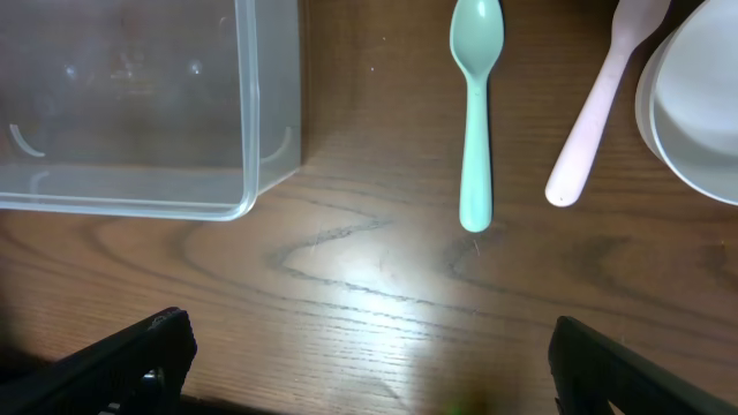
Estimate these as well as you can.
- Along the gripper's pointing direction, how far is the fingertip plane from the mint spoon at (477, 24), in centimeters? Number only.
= 18.4
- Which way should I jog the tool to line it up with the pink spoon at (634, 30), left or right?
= right
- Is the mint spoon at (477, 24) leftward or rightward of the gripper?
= right
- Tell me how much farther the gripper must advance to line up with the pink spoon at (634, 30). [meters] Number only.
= 0.169
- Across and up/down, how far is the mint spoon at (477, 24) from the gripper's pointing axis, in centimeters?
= right by 6.8, up by 7.8
